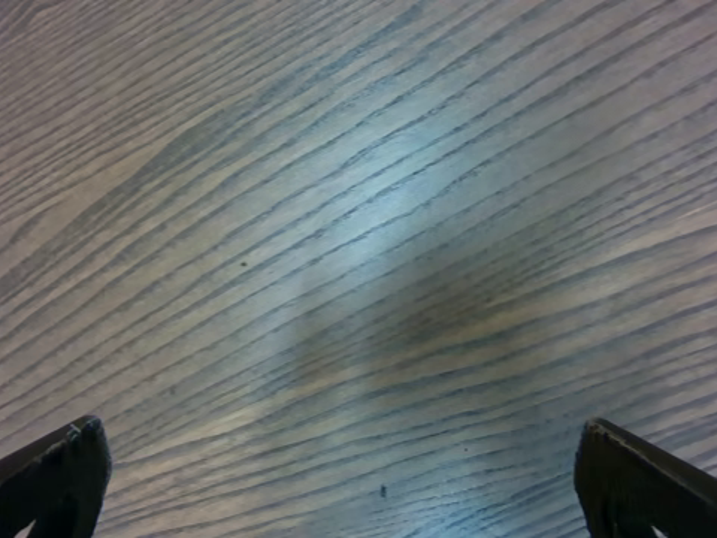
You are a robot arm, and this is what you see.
- Camera-to-spot at pixel (245,138) range (cm)? Answer in JSON.
- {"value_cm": 20.1}
- Camera-to-spot at pixel (306,416) range (cm)? Answer in JSON.
- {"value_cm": 20.3}
- Camera-to-spot at pixel (510,205) range (cm)? Answer in JSON.
- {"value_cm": 18.9}
- Camera-to-spot at pixel (539,353) range (cm)? Answer in JSON.
- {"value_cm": 19.0}
- Camera-to-spot at pixel (306,341) range (cm)? Answer in JSON.
- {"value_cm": 20.2}
- Camera-to-spot at pixel (162,214) range (cm)? Answer in JSON.
- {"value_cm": 20.8}
- What depth would a depth sensor at the camera report for the spot at pixel (315,169) (cm)? Answer in JSON.
- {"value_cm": 19.8}
- If I drew a straight line from the spot at pixel (315,169) to the spot at pixel (306,341), how long would it be (cm)? Answer in JSON.
- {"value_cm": 7.1}
